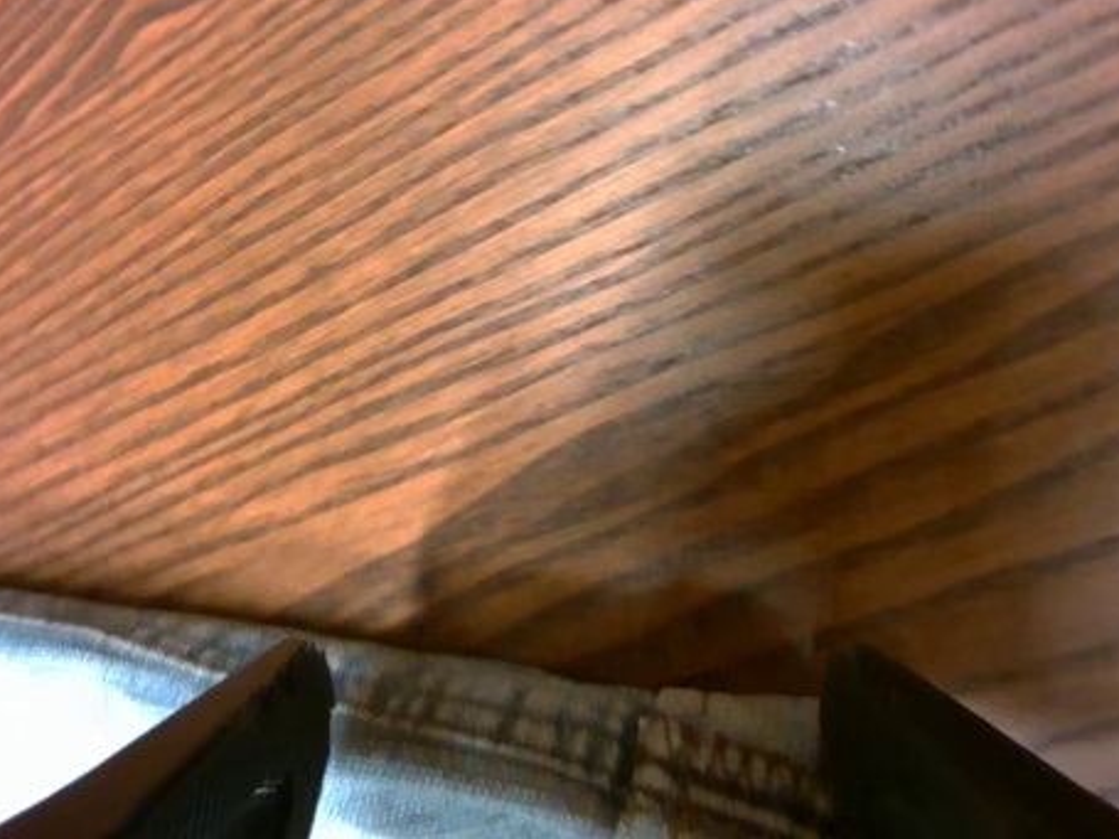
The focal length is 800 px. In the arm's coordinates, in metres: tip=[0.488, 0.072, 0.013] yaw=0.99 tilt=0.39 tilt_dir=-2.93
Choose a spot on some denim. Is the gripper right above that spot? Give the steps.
Denim: at (490, 749)
Where the gripper would land: (609, 619)
Error right in the picture ≈ -0.014 m
Error up in the picture ≈ -0.017 m
Picture right, in the arm's axes = (cos(yaw), sin(yaw)) = (cos(0.99), sin(0.99)) = (0.549, 0.836)
Picture up, in the arm's axes = (-sin(yaw), cos(yaw)) = (-0.836, 0.549)
Move = error right × picture right + error up × picture up = -0.014 × (0.549, 0.836) + (-0.017) × (-0.836, 0.549) = (0.007, -0.021) m
Target = tip + move = (0.488, 0.072) + (0.007, -0.021) = (0.495, 0.051) m
Length of the move = √(0.007² + (-0.021)²) = 0.022 m
Lined up (within 0.02 m)? 0.022 ≥ 0.02, so no
